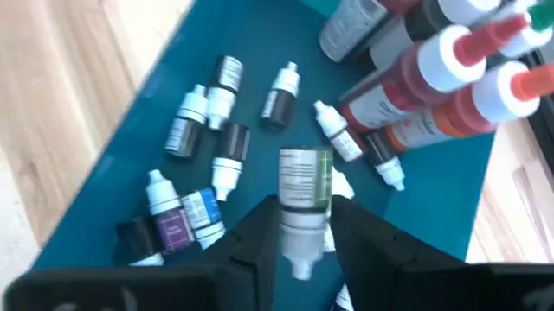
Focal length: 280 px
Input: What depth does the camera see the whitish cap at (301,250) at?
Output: approximately 9.9 cm
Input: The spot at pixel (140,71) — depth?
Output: approximately 18.5 cm
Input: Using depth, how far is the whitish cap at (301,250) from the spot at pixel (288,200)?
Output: approximately 1.8 cm
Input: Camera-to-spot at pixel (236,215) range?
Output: approximately 18.5 cm
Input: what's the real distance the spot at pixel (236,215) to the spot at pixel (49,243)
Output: approximately 10.0 cm
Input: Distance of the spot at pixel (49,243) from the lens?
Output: approximately 10.4 cm
